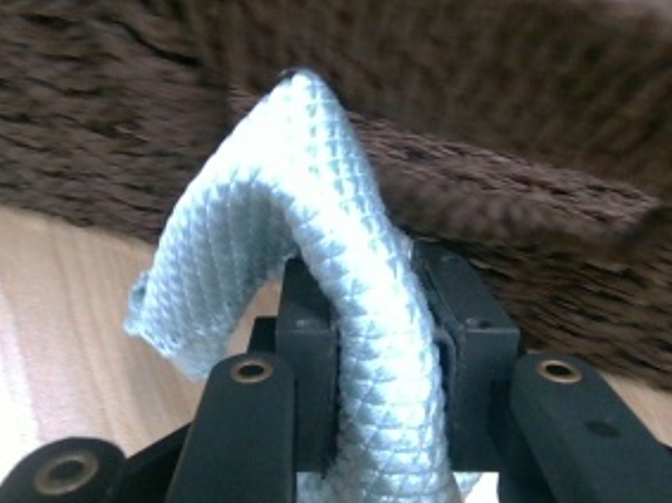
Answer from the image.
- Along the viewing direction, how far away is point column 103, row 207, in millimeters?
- Its depth is about 155mm.
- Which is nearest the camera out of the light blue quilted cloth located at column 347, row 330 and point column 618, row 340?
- The light blue quilted cloth located at column 347, row 330, by the look of it.
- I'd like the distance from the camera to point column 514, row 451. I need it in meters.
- It's about 0.069m away.
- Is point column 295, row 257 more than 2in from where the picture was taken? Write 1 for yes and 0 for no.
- 1
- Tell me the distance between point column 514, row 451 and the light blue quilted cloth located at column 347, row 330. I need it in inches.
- I'd say 1.1in.
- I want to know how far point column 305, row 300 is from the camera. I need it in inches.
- Approximately 3.1in.
